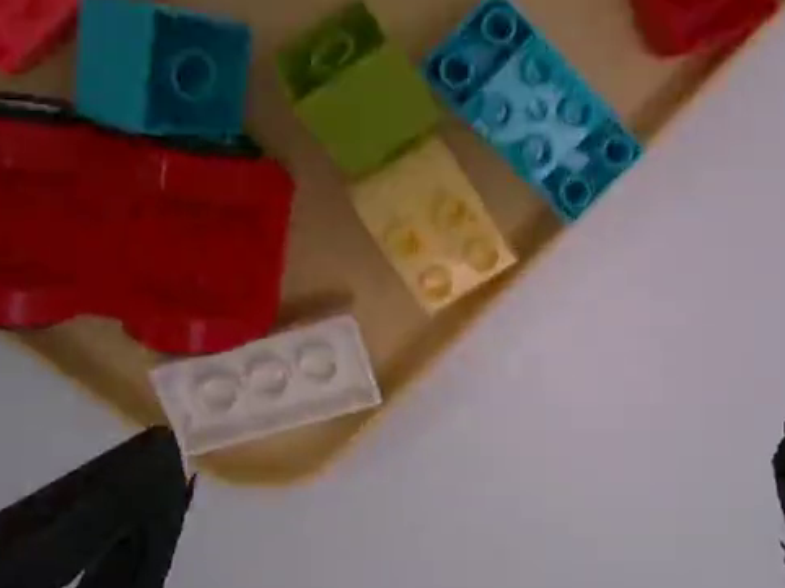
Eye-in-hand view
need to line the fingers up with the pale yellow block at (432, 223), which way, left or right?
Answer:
Going by the photo, left.
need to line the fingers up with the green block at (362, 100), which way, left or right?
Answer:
Going by the photo, left.
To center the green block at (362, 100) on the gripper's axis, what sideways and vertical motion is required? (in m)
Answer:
Move 0.032 m left and 0.029 m up.
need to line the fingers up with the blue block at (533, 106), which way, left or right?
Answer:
Going by the photo, right.
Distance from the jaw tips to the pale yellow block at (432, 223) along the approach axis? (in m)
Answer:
Estimated 0.097 m.
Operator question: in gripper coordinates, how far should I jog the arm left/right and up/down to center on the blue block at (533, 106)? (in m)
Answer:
The gripper should go 0.014 m right and 0.025 m up.
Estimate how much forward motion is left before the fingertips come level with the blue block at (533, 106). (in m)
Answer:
Close to 0.105 m.
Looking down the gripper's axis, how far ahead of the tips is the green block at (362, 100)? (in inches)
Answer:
Still 3.7 in.
